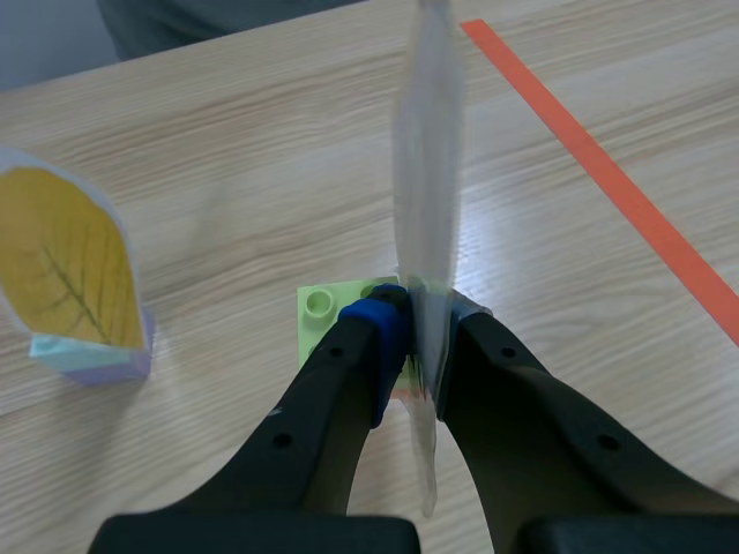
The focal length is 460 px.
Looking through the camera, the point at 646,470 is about 6.1 centimeters away.
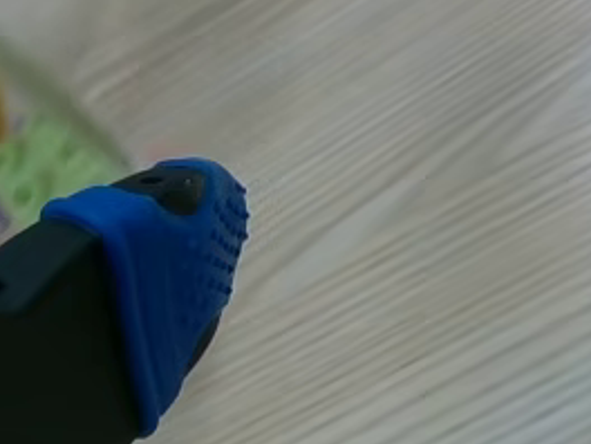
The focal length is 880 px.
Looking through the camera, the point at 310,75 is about 26.7 centimeters away.
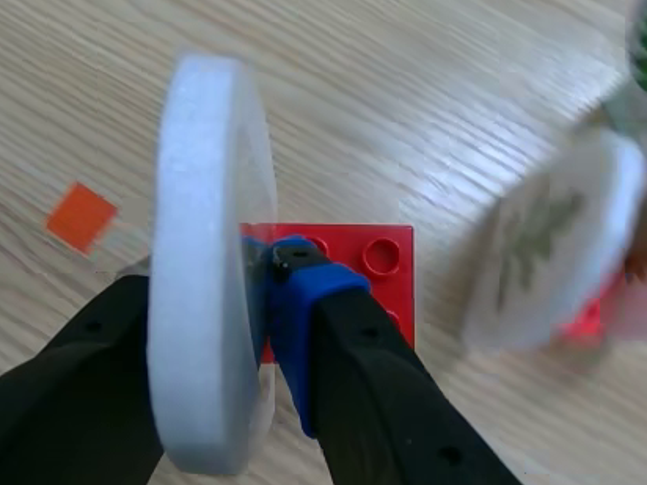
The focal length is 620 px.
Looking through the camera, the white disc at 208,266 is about 8.0 centimeters away.
